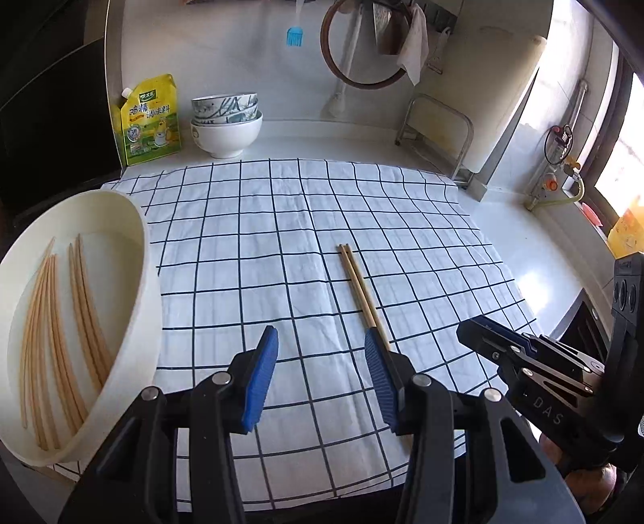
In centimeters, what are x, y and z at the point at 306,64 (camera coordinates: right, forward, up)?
(-3.2, 37.9, 42.5)

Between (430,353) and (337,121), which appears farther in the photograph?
(337,121)

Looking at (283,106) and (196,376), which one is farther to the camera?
(283,106)

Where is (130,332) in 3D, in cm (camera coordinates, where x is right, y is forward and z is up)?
(-11.1, 10.8, -3.6)

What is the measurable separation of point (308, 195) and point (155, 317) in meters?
0.27

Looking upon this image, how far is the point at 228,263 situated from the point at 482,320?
0.24 meters

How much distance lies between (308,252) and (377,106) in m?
0.46

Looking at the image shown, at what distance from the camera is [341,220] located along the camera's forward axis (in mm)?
326

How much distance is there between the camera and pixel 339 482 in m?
0.14

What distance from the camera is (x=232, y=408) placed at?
67 mm

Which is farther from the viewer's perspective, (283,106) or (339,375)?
(283,106)

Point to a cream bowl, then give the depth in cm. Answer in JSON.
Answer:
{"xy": [141, 257], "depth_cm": 14.8}

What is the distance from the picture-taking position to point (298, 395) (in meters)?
0.18

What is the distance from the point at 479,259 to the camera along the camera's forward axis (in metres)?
0.33

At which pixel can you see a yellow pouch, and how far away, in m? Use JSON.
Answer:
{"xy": [151, 119], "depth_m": 0.331}

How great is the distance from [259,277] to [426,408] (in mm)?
211

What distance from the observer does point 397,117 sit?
1.744ft

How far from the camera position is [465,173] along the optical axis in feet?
1.56

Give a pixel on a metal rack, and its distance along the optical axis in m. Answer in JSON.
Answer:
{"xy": [469, 142], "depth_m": 0.383}

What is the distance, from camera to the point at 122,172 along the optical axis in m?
0.34
